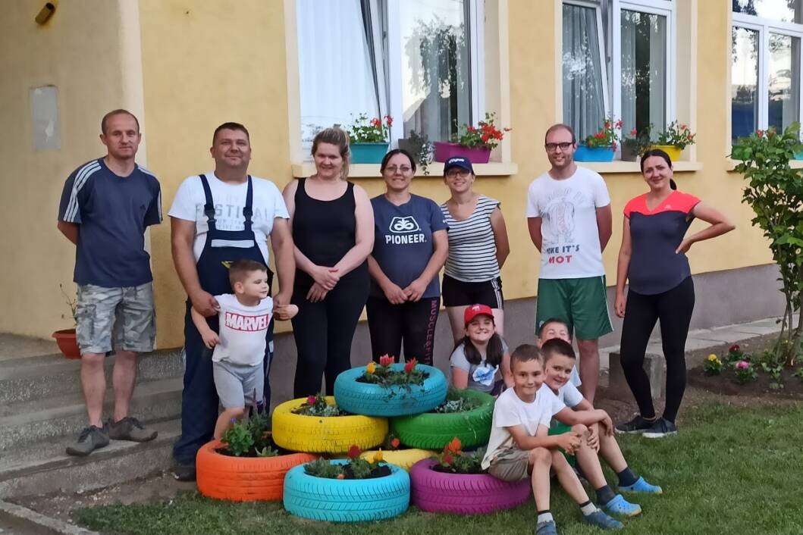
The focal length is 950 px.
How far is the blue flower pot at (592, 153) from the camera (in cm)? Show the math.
Endpoints: (574, 153), (614, 155)
True span ~ 38.7 cm
Span in the image = sqrt((614 - 574)**2 + (155 - 153)**2) = 40 px
Depth = focal length * true span / span in the image = 950 * 38.7 / 40 = 919.1 cm
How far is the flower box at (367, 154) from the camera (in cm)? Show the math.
Endpoints: (350, 151), (388, 150)
True span ~ 28.8 cm
Span in the image = sqrt((388 - 350)**2 + (151 - 150)**2) = 38 px
Depth = focal length * true span / span in the image = 950 * 28.8 / 38 = 720.0 cm
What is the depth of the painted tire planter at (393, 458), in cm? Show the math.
Endpoints: (363, 457), (433, 454)
True span ~ 36.7 cm
Span in the image = sqrt((433 - 363)**2 + (457 - 454)**2) = 70 px
Depth = focal length * true span / span in the image = 950 * 36.7 / 70 = 498.1 cm
